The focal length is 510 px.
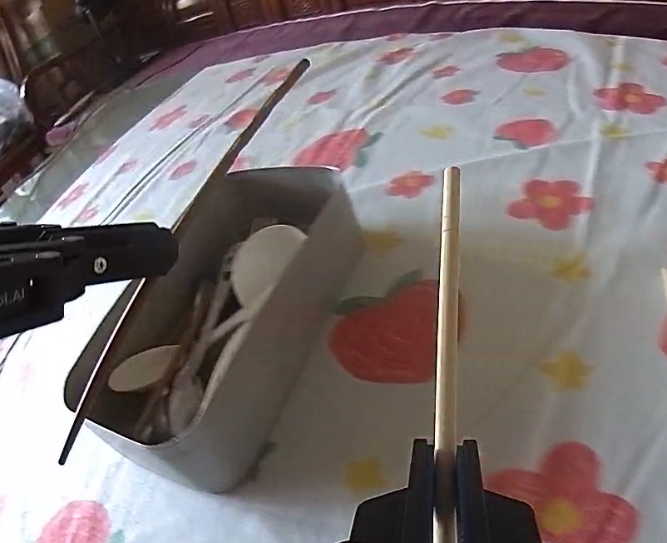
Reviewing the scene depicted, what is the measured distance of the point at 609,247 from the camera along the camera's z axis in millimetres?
277

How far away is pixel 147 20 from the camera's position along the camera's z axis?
1776 mm

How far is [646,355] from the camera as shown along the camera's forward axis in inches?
8.63

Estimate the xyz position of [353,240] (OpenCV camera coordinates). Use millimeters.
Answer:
(13, -20, 334)

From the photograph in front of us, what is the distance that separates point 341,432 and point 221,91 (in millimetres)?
614

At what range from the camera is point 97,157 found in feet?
2.422

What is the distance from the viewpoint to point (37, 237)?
17.2cm

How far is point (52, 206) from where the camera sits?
671 millimetres

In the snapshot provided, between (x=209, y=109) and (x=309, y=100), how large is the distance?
184mm

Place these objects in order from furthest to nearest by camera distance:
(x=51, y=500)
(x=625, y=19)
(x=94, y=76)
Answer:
(x=94, y=76), (x=625, y=19), (x=51, y=500)

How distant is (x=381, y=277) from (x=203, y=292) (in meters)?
0.130

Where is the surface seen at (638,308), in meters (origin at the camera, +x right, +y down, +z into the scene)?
(0.162, 0.017, 0.240)

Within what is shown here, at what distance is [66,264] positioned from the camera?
148 millimetres

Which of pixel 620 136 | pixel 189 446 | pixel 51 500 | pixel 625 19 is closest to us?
pixel 189 446

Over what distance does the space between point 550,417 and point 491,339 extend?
5.7 centimetres

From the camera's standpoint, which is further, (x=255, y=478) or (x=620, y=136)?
(x=620, y=136)

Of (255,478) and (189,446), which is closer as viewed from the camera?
(189,446)

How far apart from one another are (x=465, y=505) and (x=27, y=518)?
1.112ft

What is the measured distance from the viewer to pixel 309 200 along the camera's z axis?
35.8 cm

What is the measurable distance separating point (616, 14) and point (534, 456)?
39.00 inches

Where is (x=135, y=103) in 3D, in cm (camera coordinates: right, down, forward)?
(-38.4, -31.7, 88.4)

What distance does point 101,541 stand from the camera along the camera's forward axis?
0.252 metres
